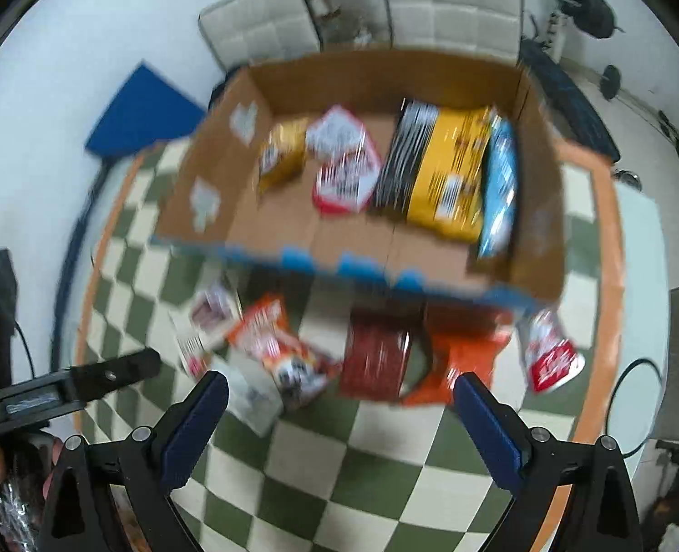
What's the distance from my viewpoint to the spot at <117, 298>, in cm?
38.6

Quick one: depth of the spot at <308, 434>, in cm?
25.8

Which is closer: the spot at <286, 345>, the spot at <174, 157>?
spot at <286, 345>

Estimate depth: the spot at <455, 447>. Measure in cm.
22.1

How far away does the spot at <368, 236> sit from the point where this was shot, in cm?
27.8

